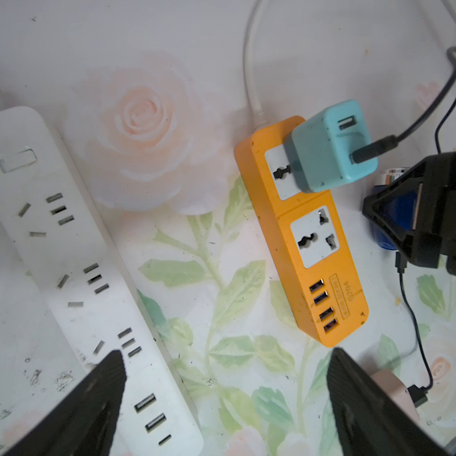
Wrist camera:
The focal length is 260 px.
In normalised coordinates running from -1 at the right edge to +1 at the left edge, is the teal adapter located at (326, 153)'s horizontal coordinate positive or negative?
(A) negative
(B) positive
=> A
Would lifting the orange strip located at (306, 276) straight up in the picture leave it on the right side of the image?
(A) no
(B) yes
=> B
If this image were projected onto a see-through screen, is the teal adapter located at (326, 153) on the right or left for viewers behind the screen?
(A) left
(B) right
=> A
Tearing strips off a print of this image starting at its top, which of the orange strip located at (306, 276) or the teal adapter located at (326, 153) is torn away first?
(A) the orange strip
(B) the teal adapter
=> B
